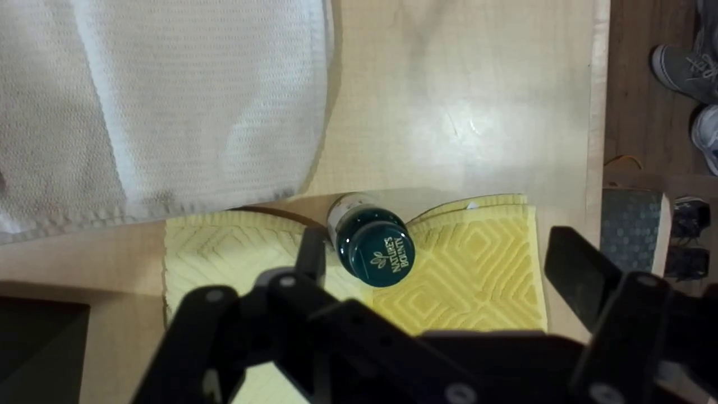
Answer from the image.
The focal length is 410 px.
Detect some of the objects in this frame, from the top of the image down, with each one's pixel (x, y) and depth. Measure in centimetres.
- gray shoe: [694, 74]; 126.3 cm
- white towel: [112, 111]; 28.8 cm
- green bottle: [370, 241]; 24.8 cm
- yellow cloth: [477, 266]; 36.8 cm

